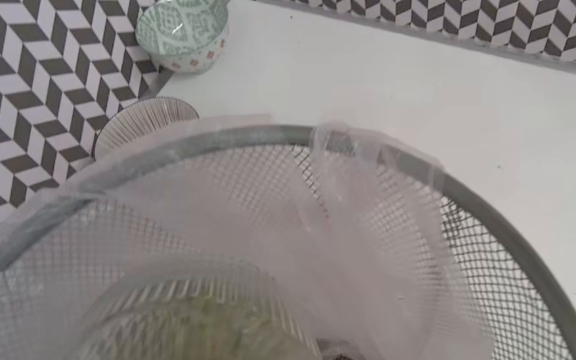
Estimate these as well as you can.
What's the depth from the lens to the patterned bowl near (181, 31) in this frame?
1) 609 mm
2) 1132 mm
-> 1
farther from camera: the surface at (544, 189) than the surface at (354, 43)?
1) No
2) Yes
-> 1
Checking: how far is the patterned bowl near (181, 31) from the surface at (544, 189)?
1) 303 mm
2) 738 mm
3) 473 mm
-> 3
